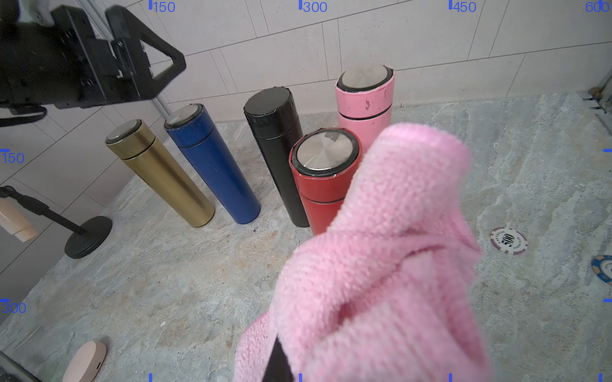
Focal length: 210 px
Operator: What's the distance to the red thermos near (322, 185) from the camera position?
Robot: ~0.178 m
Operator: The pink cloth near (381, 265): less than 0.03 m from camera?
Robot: no
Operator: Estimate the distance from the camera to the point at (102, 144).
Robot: ~0.677 m
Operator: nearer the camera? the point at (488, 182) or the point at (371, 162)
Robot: the point at (371, 162)
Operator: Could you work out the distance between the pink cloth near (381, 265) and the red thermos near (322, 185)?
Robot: ~0.120 m
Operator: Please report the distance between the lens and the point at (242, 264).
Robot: ~0.399 m
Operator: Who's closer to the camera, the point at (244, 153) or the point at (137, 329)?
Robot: the point at (137, 329)
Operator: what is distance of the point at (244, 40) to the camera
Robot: ~0.551 m
